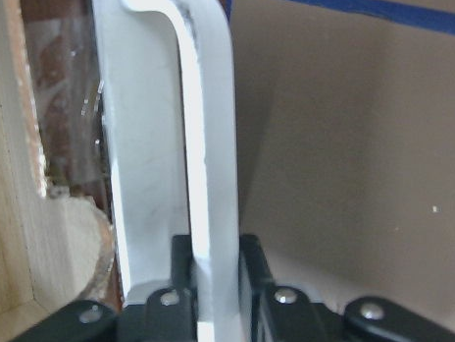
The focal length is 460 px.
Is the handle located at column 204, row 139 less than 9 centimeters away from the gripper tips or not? Yep.
